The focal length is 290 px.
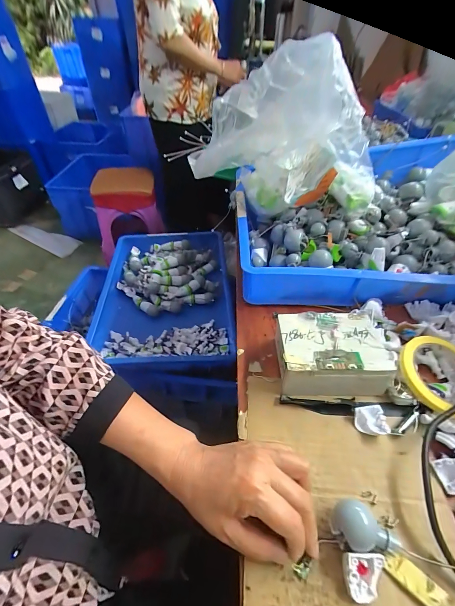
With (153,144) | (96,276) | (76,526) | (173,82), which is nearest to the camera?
(76,526)

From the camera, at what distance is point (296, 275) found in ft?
1.34

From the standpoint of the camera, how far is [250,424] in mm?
329

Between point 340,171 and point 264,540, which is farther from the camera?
point 340,171

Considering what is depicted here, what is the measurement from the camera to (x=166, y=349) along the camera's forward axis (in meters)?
0.76

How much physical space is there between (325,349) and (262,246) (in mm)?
256

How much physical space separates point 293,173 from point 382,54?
1.90 metres

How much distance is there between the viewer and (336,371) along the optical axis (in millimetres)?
318

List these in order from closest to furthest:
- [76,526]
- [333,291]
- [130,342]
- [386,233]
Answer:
[76,526] < [333,291] < [386,233] < [130,342]

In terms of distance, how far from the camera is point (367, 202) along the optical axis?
0.48m

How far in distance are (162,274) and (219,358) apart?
358mm

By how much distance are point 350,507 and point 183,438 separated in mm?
161

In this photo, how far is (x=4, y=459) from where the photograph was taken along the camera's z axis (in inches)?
7.49

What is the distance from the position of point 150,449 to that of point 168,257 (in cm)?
75.1

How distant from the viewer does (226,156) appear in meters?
0.57

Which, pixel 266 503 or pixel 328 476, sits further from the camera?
pixel 328 476

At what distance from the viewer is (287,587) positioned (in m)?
0.23

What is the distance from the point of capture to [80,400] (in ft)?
0.94

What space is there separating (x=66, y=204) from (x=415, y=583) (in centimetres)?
223.6

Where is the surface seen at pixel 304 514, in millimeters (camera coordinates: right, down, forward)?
(63, 173, 234)

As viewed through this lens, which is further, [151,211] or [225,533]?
[151,211]

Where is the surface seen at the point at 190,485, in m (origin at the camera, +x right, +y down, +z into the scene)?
(-0.033, 0.158, 0.248)

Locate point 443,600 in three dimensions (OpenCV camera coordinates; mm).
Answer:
(168, 231, 222)
